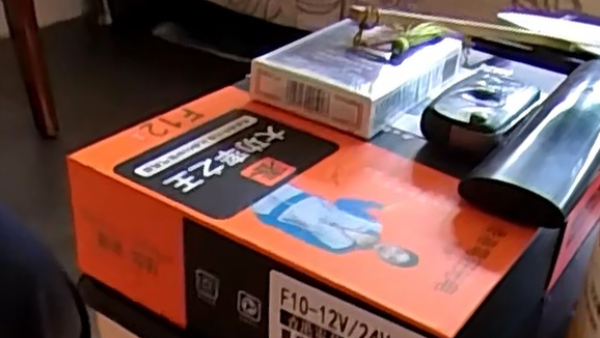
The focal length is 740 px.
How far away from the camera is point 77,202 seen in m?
0.279

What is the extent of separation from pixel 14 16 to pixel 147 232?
1246mm

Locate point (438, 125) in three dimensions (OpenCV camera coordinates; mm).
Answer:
(54, -17, 287)

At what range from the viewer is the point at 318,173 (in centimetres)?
26.9

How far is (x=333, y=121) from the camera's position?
30.0 centimetres

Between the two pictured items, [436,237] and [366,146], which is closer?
[436,237]

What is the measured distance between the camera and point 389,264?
0.740 feet

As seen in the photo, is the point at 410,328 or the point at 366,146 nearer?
the point at 410,328

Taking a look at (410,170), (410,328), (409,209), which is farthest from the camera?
(410,170)

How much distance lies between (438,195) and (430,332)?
0.072 m

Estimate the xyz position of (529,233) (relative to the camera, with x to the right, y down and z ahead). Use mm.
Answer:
(76, 22, 243)

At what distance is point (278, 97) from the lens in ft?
1.030

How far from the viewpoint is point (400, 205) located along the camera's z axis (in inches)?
10.00

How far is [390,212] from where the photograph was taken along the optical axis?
0.821 feet

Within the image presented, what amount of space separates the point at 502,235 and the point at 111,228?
138 mm

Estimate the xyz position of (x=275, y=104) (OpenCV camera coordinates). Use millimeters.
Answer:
(-10, -28, 316)

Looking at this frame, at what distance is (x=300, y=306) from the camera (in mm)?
226

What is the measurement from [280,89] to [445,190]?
3.44 inches

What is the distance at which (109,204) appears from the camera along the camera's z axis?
0.876ft

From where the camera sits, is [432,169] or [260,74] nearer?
[432,169]

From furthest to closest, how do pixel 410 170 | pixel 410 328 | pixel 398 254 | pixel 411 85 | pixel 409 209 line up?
pixel 411 85, pixel 410 170, pixel 409 209, pixel 398 254, pixel 410 328

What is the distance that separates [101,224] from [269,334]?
0.079 meters
